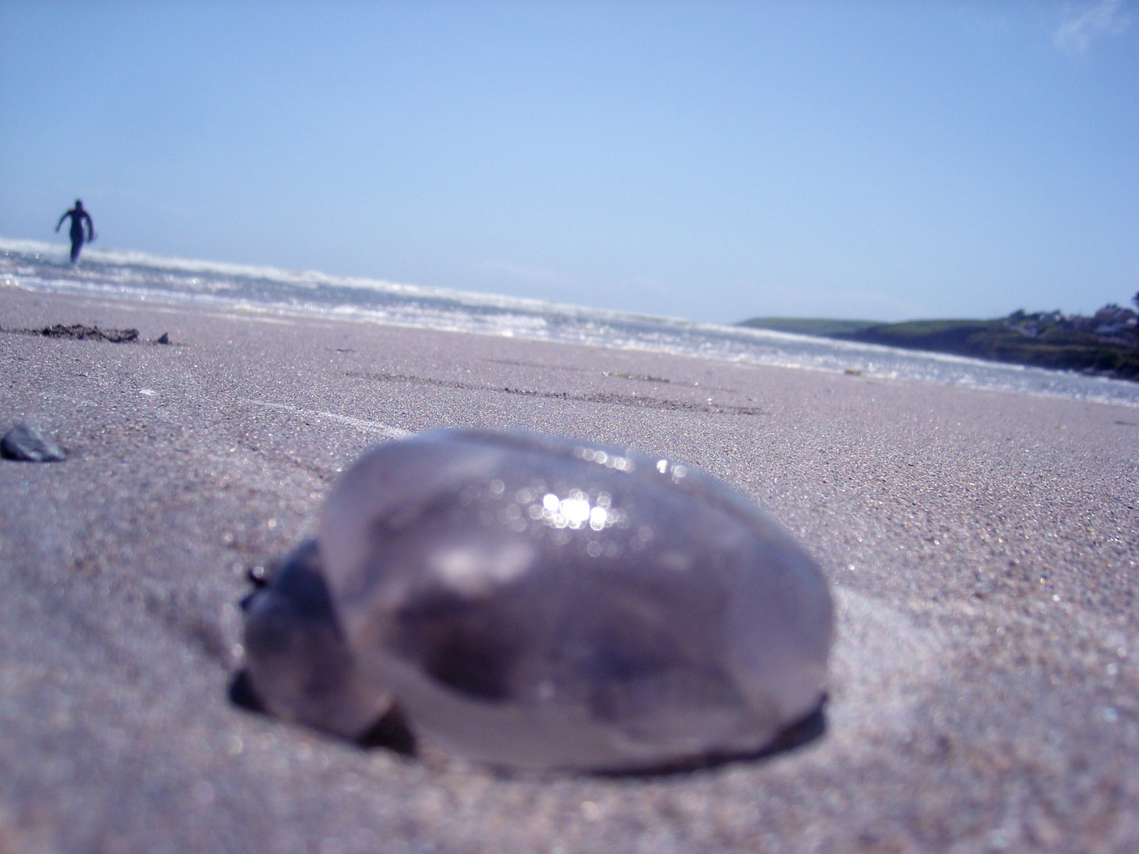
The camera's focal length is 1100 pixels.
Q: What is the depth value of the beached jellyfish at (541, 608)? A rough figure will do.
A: About 160 mm
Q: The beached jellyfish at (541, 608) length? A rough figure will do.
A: About 85 mm
